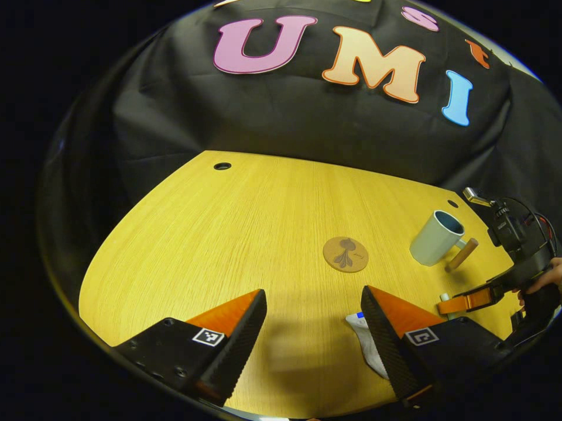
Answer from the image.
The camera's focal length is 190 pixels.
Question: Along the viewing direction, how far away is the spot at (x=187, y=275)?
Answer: 23.2 centimeters

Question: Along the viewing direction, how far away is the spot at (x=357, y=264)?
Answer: 26.4 centimeters

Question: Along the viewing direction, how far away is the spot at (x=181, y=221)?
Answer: 32.4 centimeters

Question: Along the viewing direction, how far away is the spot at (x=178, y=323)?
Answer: 7.4 centimeters

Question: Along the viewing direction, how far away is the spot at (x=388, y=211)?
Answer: 40.6 centimeters

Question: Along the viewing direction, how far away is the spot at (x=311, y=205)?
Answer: 40.4 centimeters

